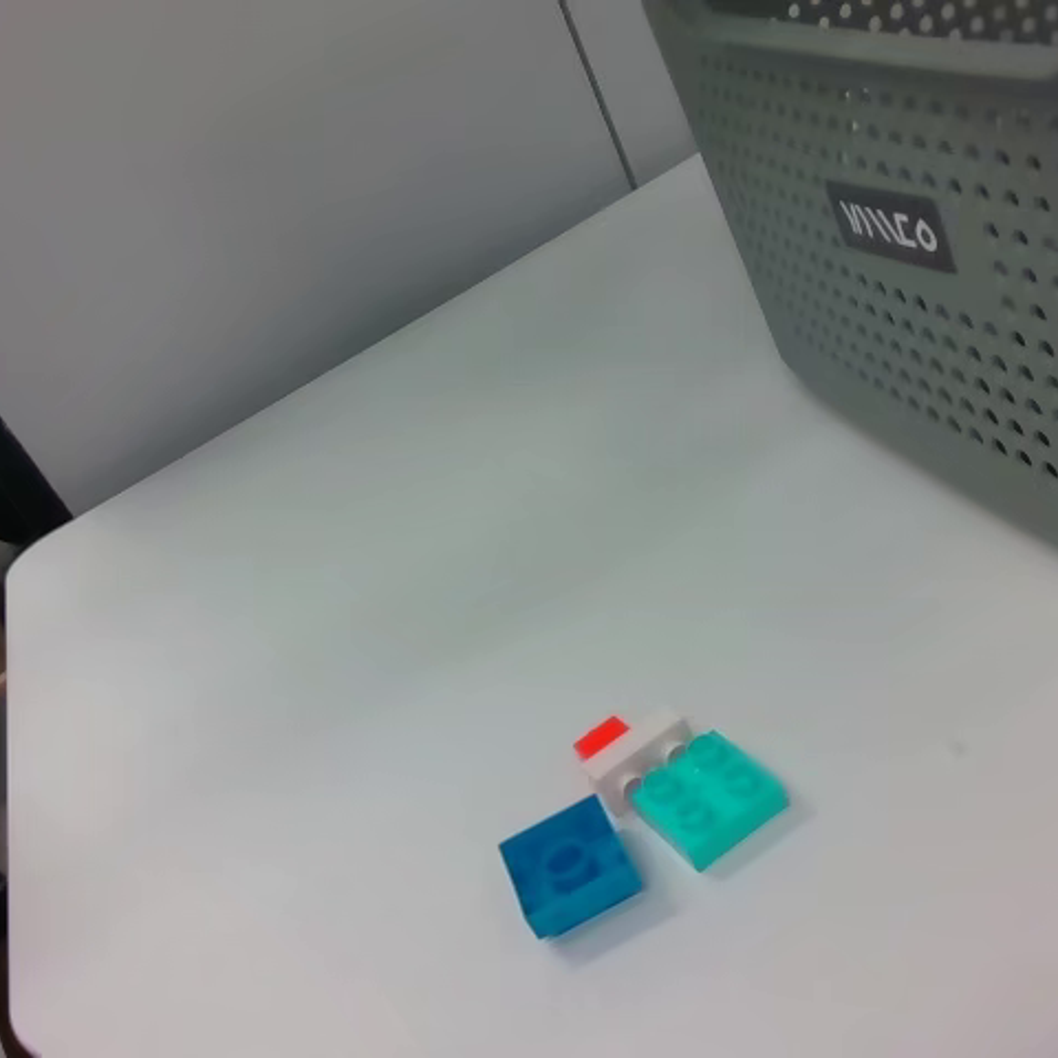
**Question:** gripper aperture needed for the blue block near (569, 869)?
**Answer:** 1.2 in

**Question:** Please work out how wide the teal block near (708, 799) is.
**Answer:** 1.2 in

